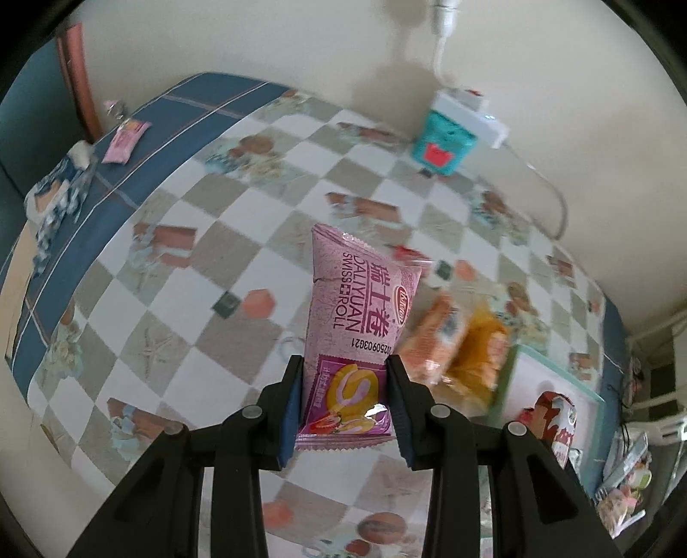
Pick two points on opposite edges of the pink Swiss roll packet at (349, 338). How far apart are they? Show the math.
Real size ≈ 3.8 cm
Edges: (306, 335), (396, 342)
Size in pixels = √((396 − 306)² + (342 − 335)²) = 90 px
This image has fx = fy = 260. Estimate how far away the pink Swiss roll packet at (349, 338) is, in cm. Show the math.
Depth = focal length × real size ÷ size in pixels = 260 × 3.8 ÷ 90 = 11.0 cm
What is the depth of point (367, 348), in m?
0.103
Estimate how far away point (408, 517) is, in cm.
18.6
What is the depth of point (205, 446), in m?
0.063
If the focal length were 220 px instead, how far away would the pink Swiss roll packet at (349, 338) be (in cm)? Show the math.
Depth = focal length × real size ÷ size in pixels = 220 × 3.8 ÷ 90 = 9.3 cm
